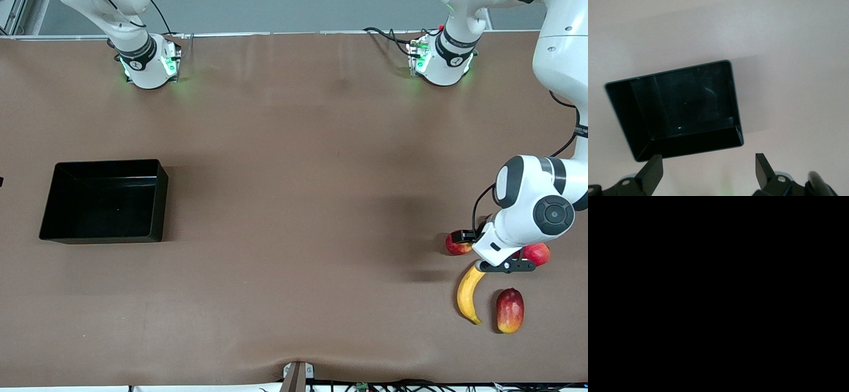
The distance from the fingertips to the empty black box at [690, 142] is 35.1 centimetres.
